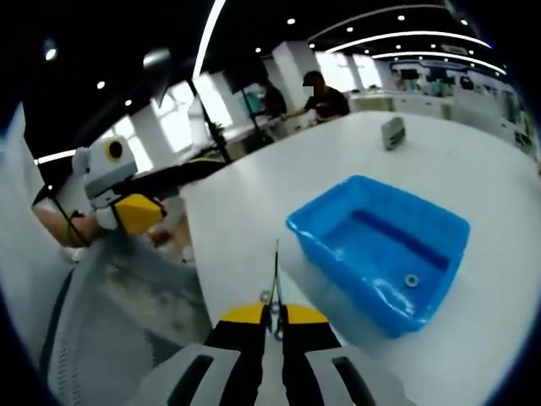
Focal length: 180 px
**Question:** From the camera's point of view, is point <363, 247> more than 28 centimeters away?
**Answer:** No.

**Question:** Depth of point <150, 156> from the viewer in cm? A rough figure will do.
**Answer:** 304

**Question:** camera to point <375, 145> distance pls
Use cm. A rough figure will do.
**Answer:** 42

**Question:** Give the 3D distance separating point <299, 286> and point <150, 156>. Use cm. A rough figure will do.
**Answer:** 412

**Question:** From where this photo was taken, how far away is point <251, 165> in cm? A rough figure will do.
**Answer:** 61

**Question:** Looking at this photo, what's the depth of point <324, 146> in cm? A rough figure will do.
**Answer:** 53

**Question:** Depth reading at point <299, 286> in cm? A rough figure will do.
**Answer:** 18

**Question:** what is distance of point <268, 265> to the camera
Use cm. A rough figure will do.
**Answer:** 22

